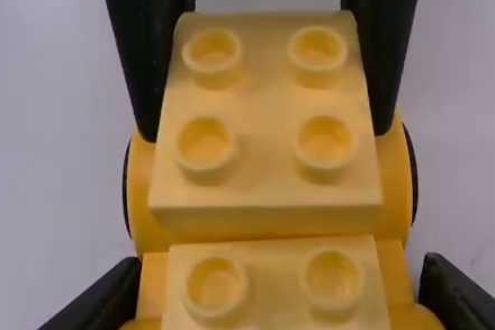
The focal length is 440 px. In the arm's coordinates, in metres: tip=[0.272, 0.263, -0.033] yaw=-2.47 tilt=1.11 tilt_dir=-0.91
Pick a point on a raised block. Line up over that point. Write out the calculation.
Raised block: pixel (264, 104)
Spot straight below the gripper: (282, 282)
Gap right in the picture ≈ -0.002 m
Gap up in the picture ≈ 0.015 m
Picture right, in the arm's axes = (cos(yaw), sin(yaw)) = (cos(-2.47), sin(-2.47)) = (-0.783, -0.622)
Picture up, in the arm's axes = (-sin(yaw), cos(yaw)) = (0.622, -0.783)
Move = gap right · picture right + gap up · picture up = -0.002 · (-0.783, -0.622) + 0.015 · (0.622, -0.783) = (0.011, -0.011) m
Target = tip + move = (0.272, 0.263) + (0.011, -0.011) = (0.283, 0.252) m
Distance to move = √(0.011² + (-0.011)²) = 0.016 m
Lined up already (within 0.02 m)? 0.016 < 0.02, so yes
